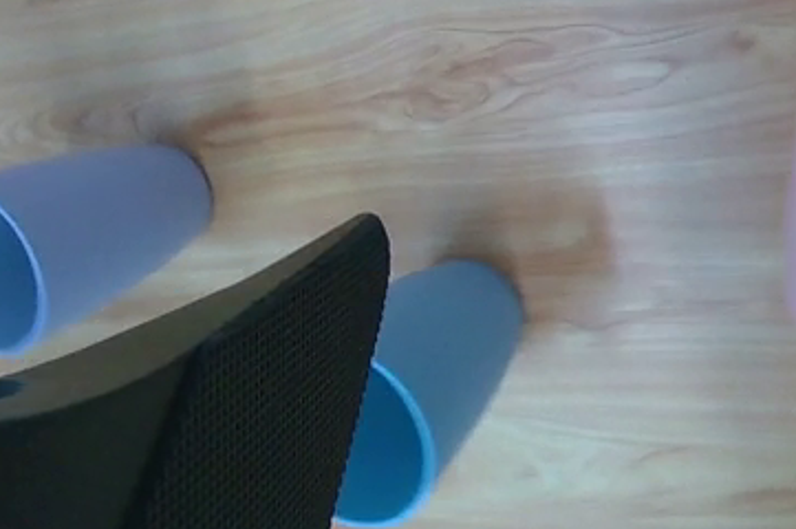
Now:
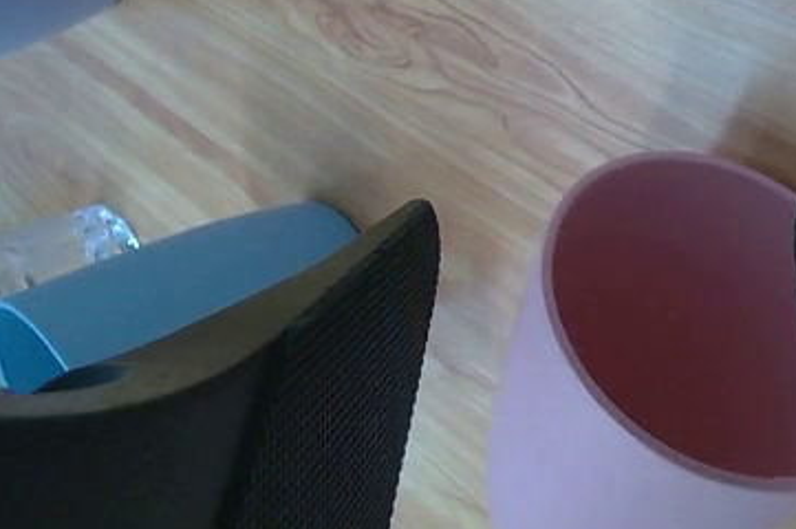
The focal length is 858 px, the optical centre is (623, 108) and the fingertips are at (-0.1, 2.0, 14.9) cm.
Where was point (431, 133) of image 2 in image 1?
[521, 136]
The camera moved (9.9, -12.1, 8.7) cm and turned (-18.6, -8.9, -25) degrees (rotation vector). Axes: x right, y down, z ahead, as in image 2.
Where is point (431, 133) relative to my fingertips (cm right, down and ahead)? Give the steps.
Same point in image 1: (521, 136)
Lens distortion: small
Corrected for the turn = (521, 136) rotated by (18.6, 8.9, 25) degrees = (710, -160)
Parallax in y = -160 − 133 = -293 px
Pixels from centre = -160 − 108 = -268 px
Depth = (focal length × move down − pixels from centre × move ahead) ÷ parallax = (858 × (-12.1) − (-268) × 8.7) ÷ (-293) = (-10381.8 − (-2331.6)) ÷ (-293) = -8050.2 ÷ (-293) = 27.5 cm
Right of the camera = (x − centre x) × depth ÷ focal length = (431 − 623) × 27.5 ÷ 858 = -6.2 cm
Down from the camera = (y − centre y) × depth ÷ focal length = (133 − 108) × 27.5 ÷ 858 = 0.8 cm
From the fingertips = (right, down, depth) − fingertips = (-6.2, 0.8, 27.5) − (-0.1, 2.0, 14.9) = (-6.1, -1.2, 12.6) cm
Between the fingers? no
